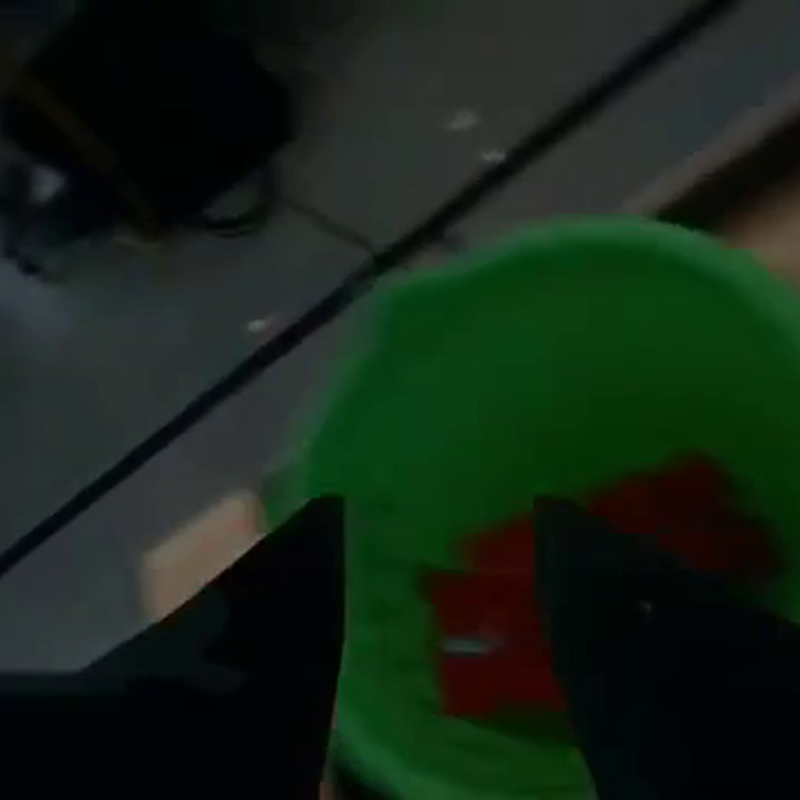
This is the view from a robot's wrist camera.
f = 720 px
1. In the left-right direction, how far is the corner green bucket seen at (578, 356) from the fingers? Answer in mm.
58 millimeters to the right
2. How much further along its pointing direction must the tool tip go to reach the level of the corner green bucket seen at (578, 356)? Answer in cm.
~14.1 centimeters
